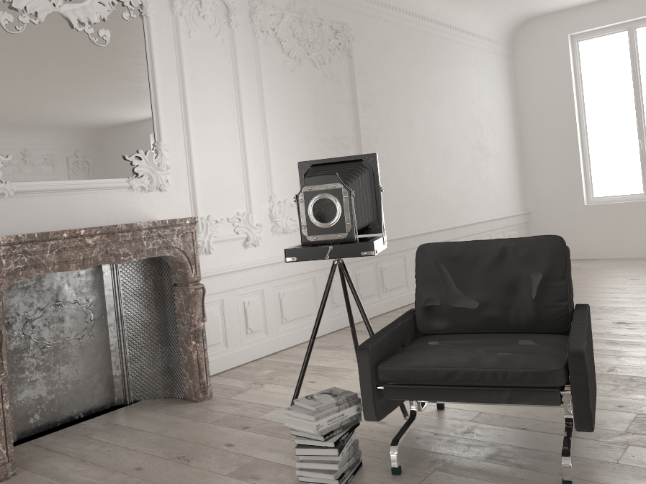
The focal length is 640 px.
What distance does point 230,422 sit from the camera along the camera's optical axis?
386 centimetres

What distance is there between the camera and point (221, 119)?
204 inches

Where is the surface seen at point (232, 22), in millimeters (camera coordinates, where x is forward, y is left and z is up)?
(5247, 762, 1843)

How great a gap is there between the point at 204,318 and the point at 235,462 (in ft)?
4.27

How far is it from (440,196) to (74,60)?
4.99 m

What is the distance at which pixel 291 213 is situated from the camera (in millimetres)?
5780

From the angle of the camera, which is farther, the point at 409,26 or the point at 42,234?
the point at 409,26

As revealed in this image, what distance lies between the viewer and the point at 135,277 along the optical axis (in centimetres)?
447

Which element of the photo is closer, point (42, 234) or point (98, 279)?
point (42, 234)

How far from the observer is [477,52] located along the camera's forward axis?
908cm

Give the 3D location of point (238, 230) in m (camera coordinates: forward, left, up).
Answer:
(5.25, 0.69, 0.10)

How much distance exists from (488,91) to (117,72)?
6355mm

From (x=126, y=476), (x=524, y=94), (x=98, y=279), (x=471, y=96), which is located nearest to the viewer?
(x=126, y=476)

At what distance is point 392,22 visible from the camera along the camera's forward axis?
7304 millimetres

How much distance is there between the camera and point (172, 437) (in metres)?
3.71

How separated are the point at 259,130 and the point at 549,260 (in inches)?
118

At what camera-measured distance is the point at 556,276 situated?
3.26 metres

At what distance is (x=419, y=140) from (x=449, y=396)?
531cm

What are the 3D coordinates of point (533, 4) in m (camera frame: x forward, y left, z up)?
(9.04, -3.05, 3.45)

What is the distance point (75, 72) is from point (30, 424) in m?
2.26

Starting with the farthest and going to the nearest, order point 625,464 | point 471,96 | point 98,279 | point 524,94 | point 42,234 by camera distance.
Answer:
point 524,94
point 471,96
point 98,279
point 42,234
point 625,464

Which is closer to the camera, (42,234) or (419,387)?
(419,387)

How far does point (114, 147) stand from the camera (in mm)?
4397
